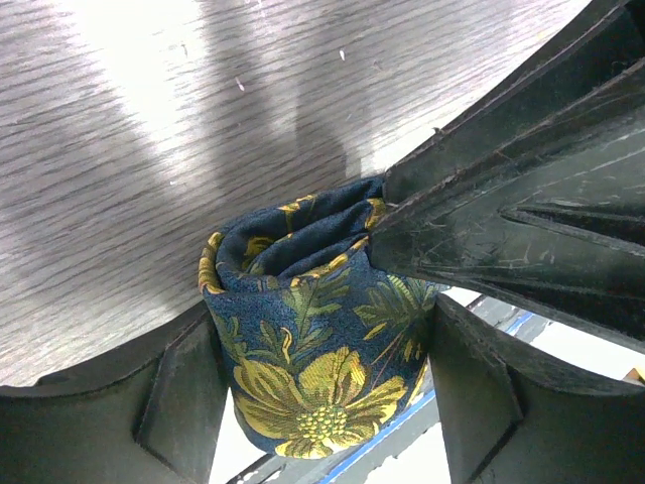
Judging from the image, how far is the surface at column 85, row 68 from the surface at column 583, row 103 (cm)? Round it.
About 10 centimeters.
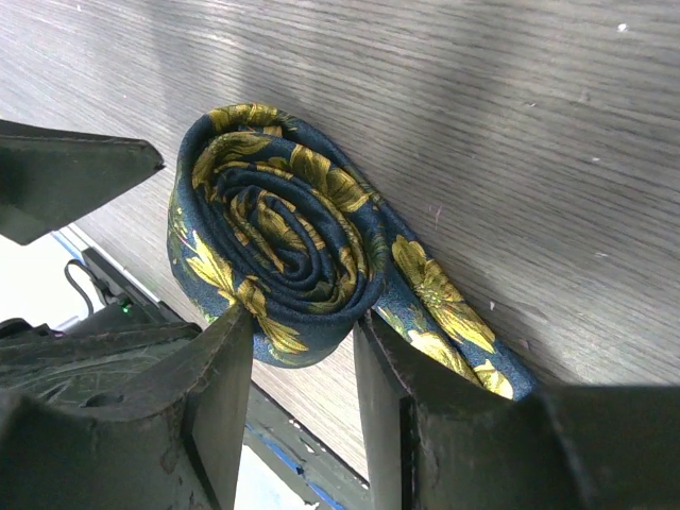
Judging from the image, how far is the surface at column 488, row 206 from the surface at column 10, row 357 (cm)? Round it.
About 13 centimeters.
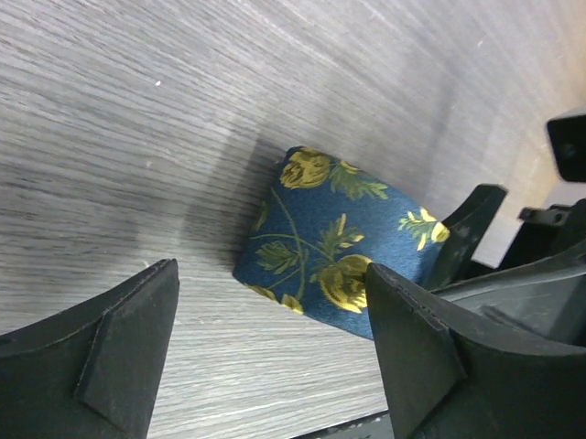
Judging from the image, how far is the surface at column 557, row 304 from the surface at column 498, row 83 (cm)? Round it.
About 22 centimeters.
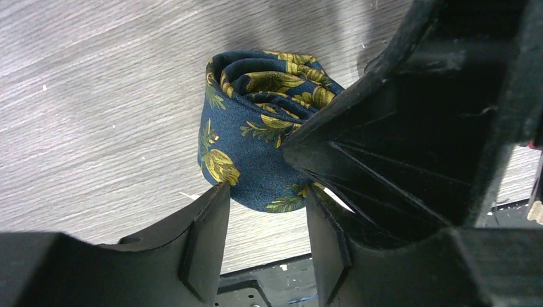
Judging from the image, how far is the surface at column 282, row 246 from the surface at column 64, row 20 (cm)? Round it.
About 23 centimeters.
